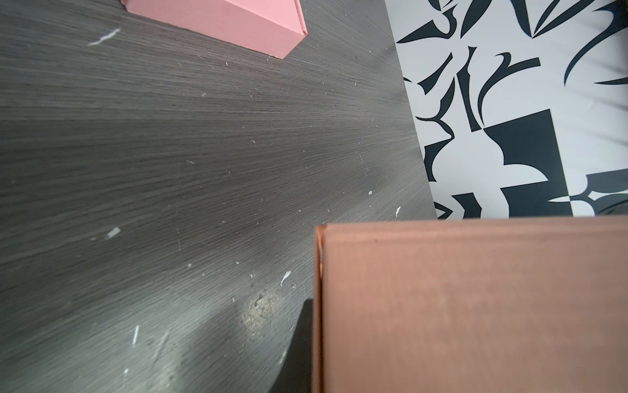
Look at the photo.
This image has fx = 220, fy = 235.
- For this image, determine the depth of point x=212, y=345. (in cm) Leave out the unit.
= 15.7
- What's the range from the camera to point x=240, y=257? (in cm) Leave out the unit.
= 18.3
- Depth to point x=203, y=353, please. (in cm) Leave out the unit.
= 15.2
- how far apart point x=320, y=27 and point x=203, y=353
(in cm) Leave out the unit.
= 39.9
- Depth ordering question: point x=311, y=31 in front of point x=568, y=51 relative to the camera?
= Yes
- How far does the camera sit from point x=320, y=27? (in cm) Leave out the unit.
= 34.3
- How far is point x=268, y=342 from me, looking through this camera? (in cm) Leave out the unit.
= 18.9
